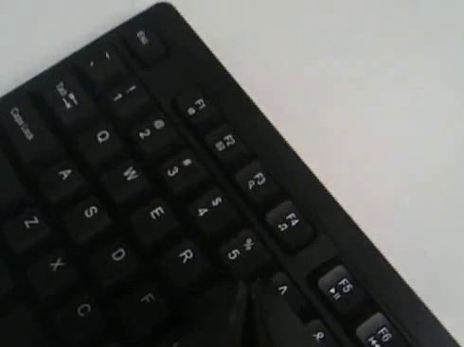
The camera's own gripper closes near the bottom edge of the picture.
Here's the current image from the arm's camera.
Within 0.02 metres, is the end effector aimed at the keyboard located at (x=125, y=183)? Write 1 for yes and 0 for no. 0
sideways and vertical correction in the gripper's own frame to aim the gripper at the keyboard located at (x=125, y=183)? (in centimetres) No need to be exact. left: 4 centimetres, up: 2 centimetres
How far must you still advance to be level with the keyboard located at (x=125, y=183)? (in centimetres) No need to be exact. 6 centimetres
